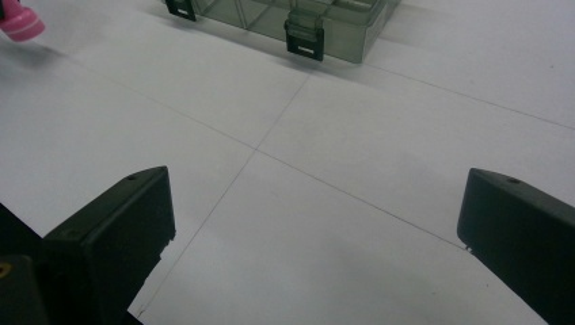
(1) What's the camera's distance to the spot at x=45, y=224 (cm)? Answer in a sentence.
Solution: The spot at x=45, y=224 lies at roughly 17.8 centimetres from the camera.
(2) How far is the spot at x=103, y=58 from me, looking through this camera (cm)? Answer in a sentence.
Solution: The image puts the spot at x=103, y=58 at a depth of 24.3 centimetres.
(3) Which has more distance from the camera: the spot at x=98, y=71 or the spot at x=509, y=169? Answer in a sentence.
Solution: Comparing the spot at x=98, y=71 and the spot at x=509, y=169, the more distant object is the spot at x=98, y=71.
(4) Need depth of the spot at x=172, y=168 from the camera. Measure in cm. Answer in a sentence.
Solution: The distance from the camera to the spot at x=172, y=168 is 18.5 centimetres.
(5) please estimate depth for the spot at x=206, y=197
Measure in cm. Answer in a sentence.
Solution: The image puts the spot at x=206, y=197 at a depth of 17.3 centimetres.
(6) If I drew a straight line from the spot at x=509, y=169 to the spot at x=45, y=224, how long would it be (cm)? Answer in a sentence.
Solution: Measured point to point, the spot at x=509, y=169 and the spot at x=45, y=224 are 27.0 centimetres apart.
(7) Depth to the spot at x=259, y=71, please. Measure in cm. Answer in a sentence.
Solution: From where the picture was taken, the spot at x=259, y=71 is about 21.5 centimetres away.
